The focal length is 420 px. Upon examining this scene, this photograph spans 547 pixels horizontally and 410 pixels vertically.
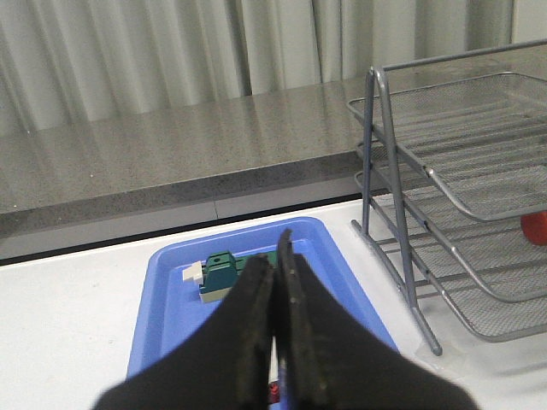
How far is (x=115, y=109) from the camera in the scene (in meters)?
1.274

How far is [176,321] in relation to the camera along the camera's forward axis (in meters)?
0.521

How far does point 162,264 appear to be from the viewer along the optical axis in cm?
61.1

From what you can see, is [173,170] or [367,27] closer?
[173,170]

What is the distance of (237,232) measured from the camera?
25.27 inches

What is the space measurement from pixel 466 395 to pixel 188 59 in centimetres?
123.9

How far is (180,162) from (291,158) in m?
0.217

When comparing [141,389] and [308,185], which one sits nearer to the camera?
[141,389]

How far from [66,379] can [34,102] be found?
0.942 meters

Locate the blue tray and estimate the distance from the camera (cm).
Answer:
(163,308), 54.0 cm

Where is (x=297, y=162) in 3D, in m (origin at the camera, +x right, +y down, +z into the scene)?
(0.041, -0.040, 0.716)

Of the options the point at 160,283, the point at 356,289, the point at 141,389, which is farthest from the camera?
the point at 160,283

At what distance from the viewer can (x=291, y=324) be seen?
0.087m

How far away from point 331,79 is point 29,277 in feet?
3.186

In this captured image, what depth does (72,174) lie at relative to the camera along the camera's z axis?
81.5 centimetres

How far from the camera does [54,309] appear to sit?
0.586 metres

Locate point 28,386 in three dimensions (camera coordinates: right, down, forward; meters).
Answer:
(-0.271, 0.222, 0.466)

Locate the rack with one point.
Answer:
[461,163]

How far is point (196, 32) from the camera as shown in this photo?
1212mm
